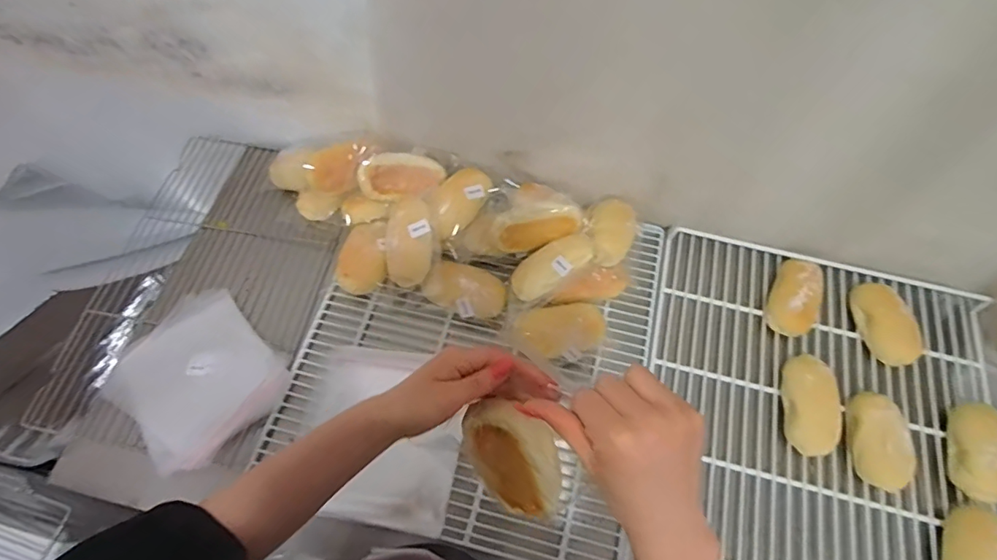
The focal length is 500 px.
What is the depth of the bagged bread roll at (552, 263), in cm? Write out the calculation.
Endpoints: (514, 295), (589, 237)
Real size ≈ 13.8 cm
Apparent size = √((589 − 514)² + (295 − 237)²) = 95 px
Depth = focal length × real size ÷ apparent size = 500 × 13.8 ÷ 95 = 72.6 cm
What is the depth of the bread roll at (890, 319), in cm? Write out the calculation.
Endpoints: (863, 282), (910, 364)
Real size ≈ 14.2 cm
Apparent size = √((910 − 863)² + (364 − 282)²) = 95 px
Depth = focal length × real size ÷ apparent size = 500 × 14.2 ÷ 95 = 74.7 cm
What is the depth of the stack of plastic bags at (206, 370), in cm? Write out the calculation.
Endpoints: (154, 465), (283, 357)
Real size ≈ 23.6 cm
Apparent size = √((283 − 154)² + (465 − 357)²) = 168 px
Depth = focal length × real size ÷ apparent size = 500 × 23.6 ÷ 168 = 70.2 cm
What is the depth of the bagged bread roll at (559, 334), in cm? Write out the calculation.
Endpoints: (513, 336), (606, 324)
Real size ≈ 13.7 cm
Apparent size = √((606 − 513)² + (336 − 324)²) = 94 px
Depth = focal length × real size ÷ apparent size = 500 × 13.7 ÷ 94 = 72.9 cm
